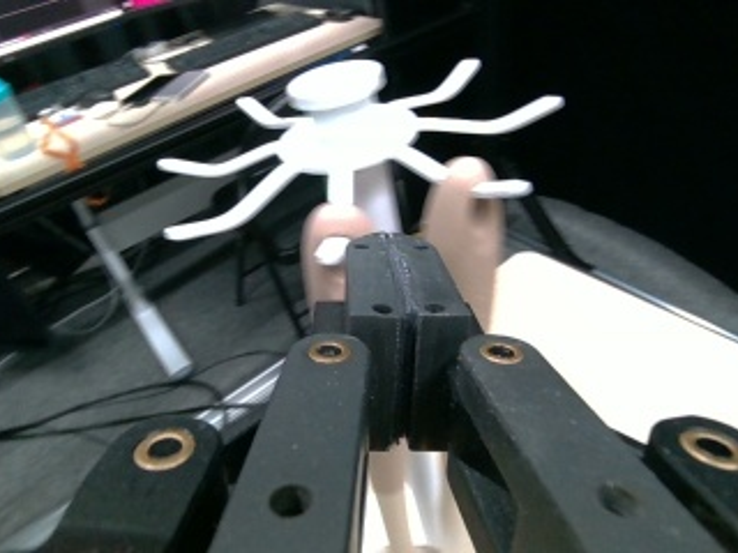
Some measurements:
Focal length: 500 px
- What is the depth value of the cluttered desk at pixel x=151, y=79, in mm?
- ~1236 millimetres.
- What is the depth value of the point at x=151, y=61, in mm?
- ~1344 millimetres.
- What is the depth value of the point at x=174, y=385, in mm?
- ~1462 millimetres.
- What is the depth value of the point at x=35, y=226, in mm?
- ~1725 millimetres.
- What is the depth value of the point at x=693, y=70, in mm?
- ~1093 millimetres.
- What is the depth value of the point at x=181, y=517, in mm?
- ~49 millimetres.
